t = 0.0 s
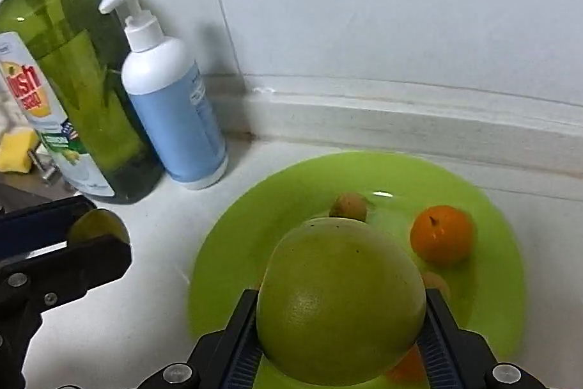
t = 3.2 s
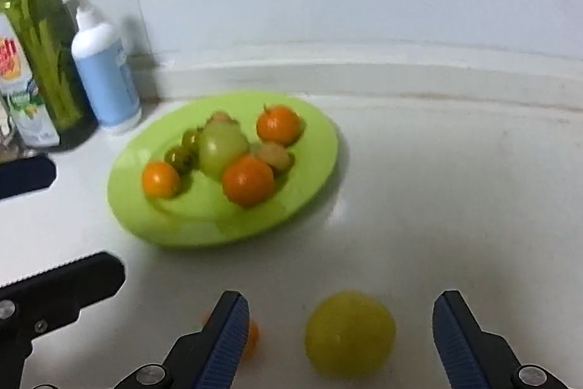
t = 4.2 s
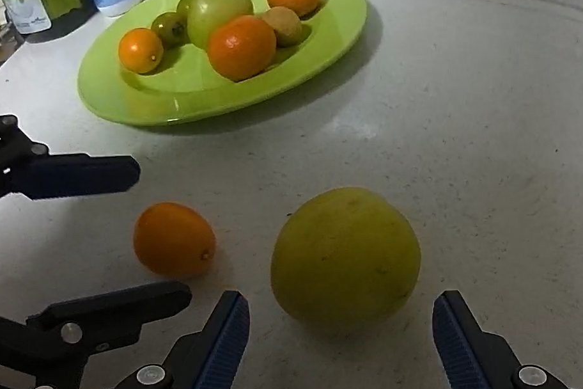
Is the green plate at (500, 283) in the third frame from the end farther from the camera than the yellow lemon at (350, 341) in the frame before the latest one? Yep
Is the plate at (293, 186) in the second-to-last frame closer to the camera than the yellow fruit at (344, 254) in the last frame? Nope
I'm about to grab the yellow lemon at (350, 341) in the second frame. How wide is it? 2.0 inches
